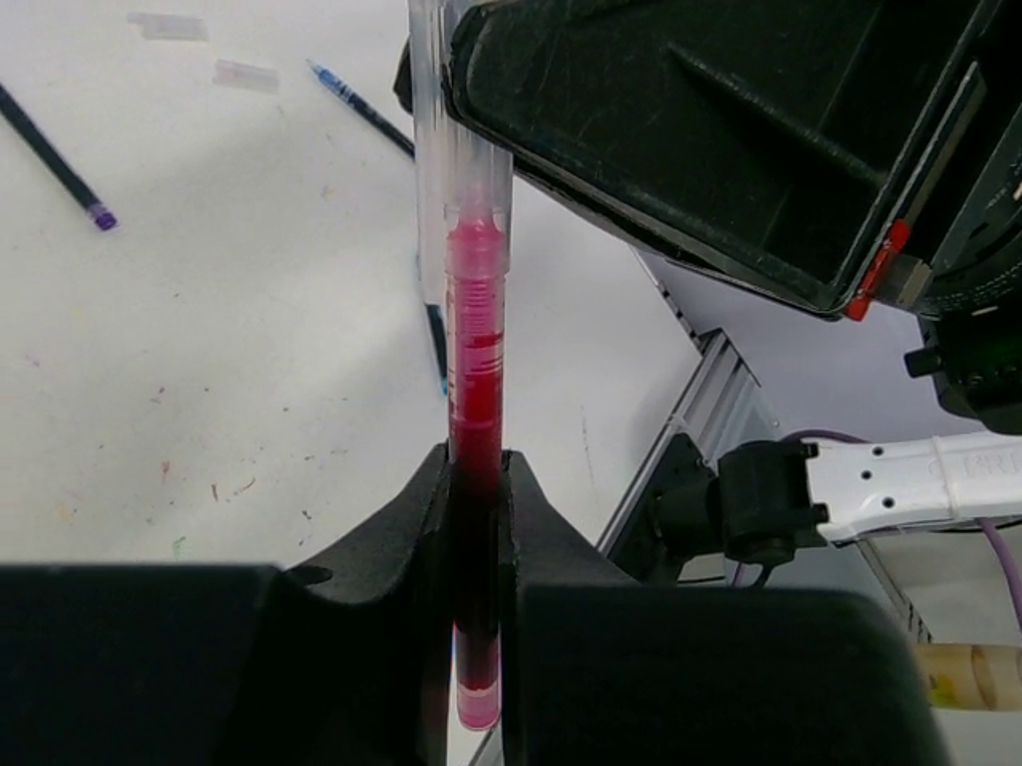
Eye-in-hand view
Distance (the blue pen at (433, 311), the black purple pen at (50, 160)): 238mm
